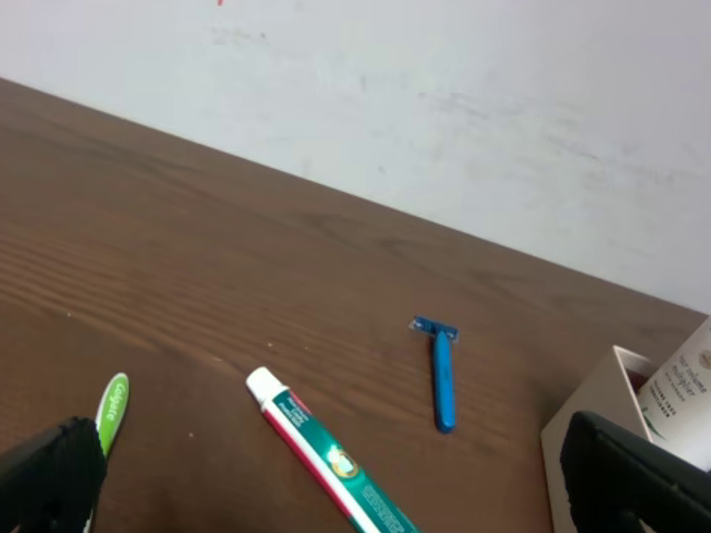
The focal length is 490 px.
<question>To line the hand up with the tube at (362, 500), how far left or right, and how far up or down (meters)? No need to be exact. Digits only. Use signs: + is right and down.</question>
<answer>(0.02, 0.15)</answer>
<question>How far is the blue razor at (439, 331) from my fingertips (meters)? No need to be exact. Digits only.</question>
<answer>0.33</answer>
<question>Based on this wrist cam shot, is the green toothbrush at (113, 406) left of where the TCP is now? Answer yes or no.</question>
<answer>yes</answer>
<question>Project the fingertip-to-green toothbrush at (113, 406) vector onto the approach axis: how long is it (meters)? No need to be exact. Digits only.</question>
<answer>0.13</answer>
<question>I want to know how far the tube at (362, 500) is from the camera. (in meters) No need to be exact. Digits only.</question>
<answer>0.25</answer>
